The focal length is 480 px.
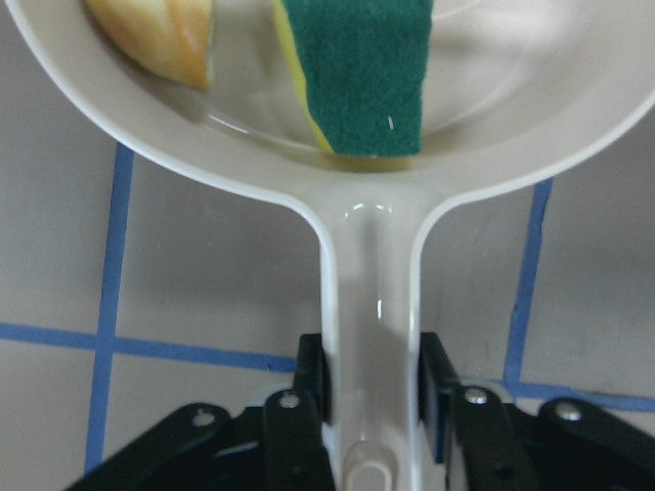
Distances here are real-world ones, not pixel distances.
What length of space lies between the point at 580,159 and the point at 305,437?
11.5cm

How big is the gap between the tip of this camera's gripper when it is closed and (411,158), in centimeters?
7.9

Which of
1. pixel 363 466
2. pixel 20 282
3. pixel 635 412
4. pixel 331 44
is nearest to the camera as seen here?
pixel 363 466

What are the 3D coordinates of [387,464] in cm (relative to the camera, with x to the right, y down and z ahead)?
(1.5, 6.3, 13.7)

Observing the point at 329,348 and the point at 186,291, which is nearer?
the point at 329,348

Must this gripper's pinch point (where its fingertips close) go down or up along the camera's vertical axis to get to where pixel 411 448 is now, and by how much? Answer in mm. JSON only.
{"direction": "down", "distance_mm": 21}

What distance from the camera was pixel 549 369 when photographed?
0.286 metres

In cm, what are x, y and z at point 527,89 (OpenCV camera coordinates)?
(7.6, -6.2, 19.1)

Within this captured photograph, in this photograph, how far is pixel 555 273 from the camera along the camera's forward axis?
28.2 cm

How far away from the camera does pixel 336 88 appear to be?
181mm

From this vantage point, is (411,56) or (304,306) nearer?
(411,56)

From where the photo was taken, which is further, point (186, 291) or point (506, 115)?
point (186, 291)

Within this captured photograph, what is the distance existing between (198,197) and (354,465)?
180 mm

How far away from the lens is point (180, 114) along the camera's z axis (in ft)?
0.572

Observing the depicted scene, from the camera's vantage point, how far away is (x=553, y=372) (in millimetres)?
287

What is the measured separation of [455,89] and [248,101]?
85 mm

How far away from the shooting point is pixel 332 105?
0.182 meters

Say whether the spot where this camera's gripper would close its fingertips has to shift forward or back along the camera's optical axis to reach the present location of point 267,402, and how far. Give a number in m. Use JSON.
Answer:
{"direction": "back", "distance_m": 0.050}

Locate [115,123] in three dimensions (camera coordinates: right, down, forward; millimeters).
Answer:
(-62, -34, 134)

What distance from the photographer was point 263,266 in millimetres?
273

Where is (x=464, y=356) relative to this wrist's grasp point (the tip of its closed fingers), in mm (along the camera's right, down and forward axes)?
(64, 28, 124)

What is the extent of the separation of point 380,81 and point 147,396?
0.708 feet

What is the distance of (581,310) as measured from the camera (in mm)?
285

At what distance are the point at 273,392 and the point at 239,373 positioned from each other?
17.2 centimetres

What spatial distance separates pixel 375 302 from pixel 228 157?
70 mm

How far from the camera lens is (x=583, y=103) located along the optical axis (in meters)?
0.166

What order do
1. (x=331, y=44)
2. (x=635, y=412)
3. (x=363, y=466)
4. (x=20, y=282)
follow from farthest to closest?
1. (x=635, y=412)
2. (x=20, y=282)
3. (x=331, y=44)
4. (x=363, y=466)
